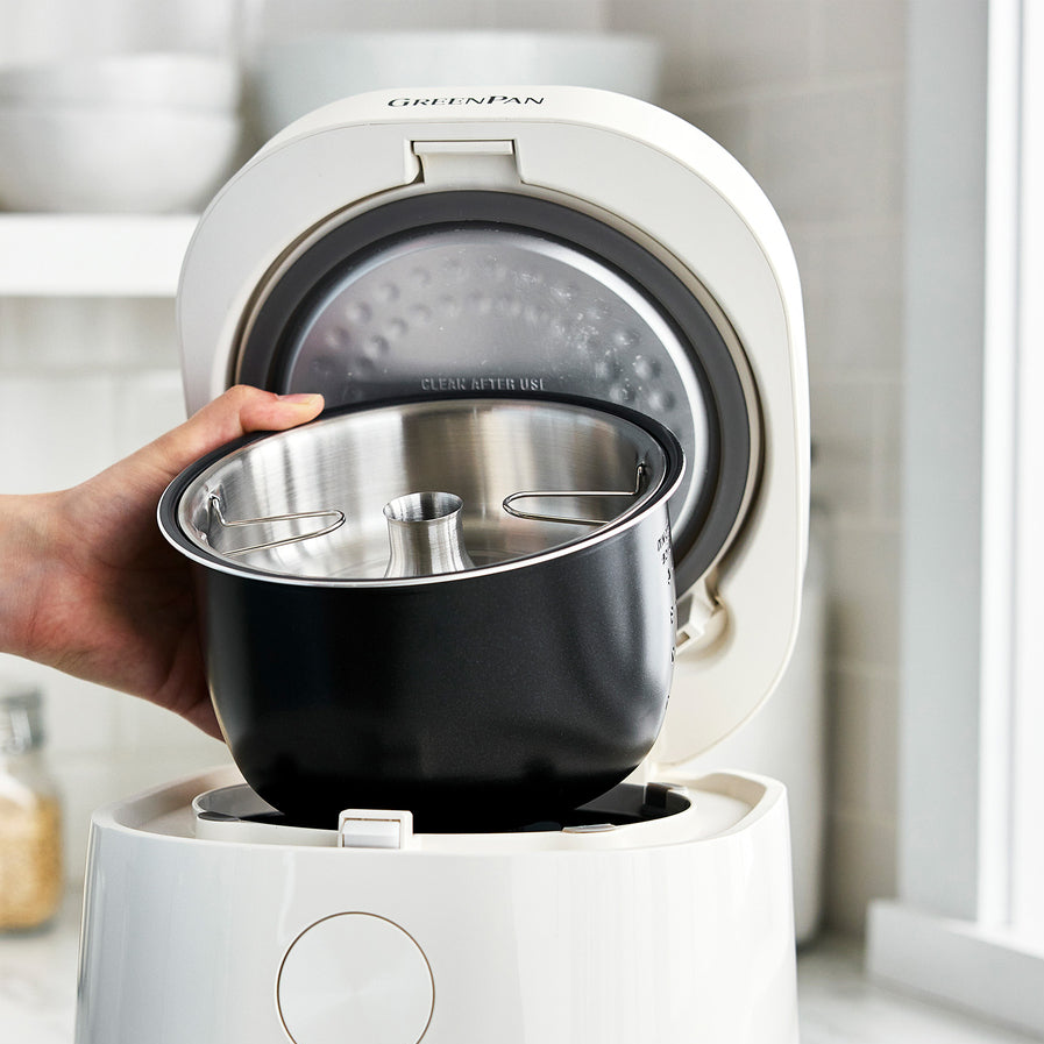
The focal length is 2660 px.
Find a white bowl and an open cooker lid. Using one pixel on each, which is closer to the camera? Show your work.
White bowl: pixel (444, 65), depth: about 147.8 cm
Open cooker lid: pixel (541, 317), depth: about 102.7 cm
Depths: 102.7 < 147.8
Answer: open cooker lid
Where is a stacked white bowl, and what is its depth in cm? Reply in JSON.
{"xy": [104, 132], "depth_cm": 144.5}
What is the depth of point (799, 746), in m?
1.490
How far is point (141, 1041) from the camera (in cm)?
95.8
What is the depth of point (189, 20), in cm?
160.3
